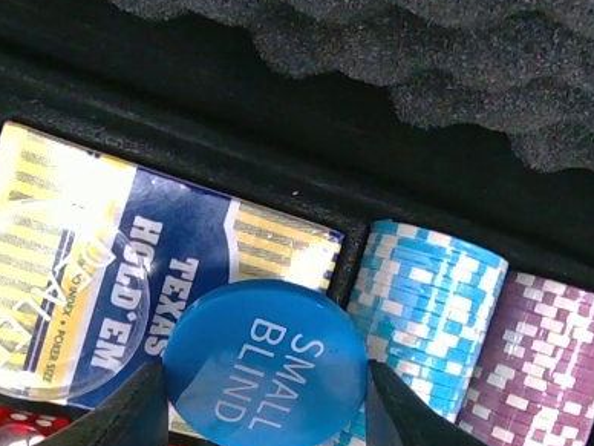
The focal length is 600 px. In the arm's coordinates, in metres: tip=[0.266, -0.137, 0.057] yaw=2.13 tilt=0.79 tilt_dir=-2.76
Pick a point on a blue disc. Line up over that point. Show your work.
Blue disc: at (268, 364)
Spot straight below the gripper: (270, 379)
Offset right in the image ≈ -0.001 m
Offset up in the image ≈ 0.006 m
Image right, in the arm's axes = (cos(yaw), sin(yaw)) = (cos(2.13), sin(2.13)) = (-0.531, 0.848)
Image up, in the arm's axes = (-sin(yaw), cos(yaw)) = (-0.848, -0.531)
Move = offset right × image right + offset up × image up = -0.001 × (-0.531, 0.848) + 0.006 × (-0.848, -0.531) = (-0.005, -0.004) m
Goal = tip + move = (0.266, -0.137) + (-0.005, -0.004) = (0.261, -0.141) m
Length of the move = √((-0.005)² + (-0.004)²) = 0.006 m
Lined up before the move (within 0.02 m)? 0.006 < 0.02, so yes
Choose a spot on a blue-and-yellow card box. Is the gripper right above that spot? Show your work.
Blue-and-yellow card box: at (192, 259)
Spot straight below the gripper: (270, 379)
Offset right in the image ≈ -0.018 m
Offset up in the image ≈ 0.029 m
Image right, in the arm's axes = (cos(yaw), sin(yaw)) = (cos(2.13), sin(2.13)) = (-0.531, 0.848)
Image up, in the arm's axes = (-sin(yaw), cos(yaw)) = (-0.848, -0.531)
Move = offset right × image right + offset up × image up = -0.018 × (-0.531, 0.848) + 0.029 × (-0.848, -0.531) = (-0.015, -0.031) m
Goal = tip + move = (0.266, -0.137) + (-0.015, -0.031) = (0.251, -0.168) m
Length of the move = √((-0.015)² + (-0.031)²) = 0.034 m
Lined up (within 0.02 m)? 0.034 ≥ 0.02, so no
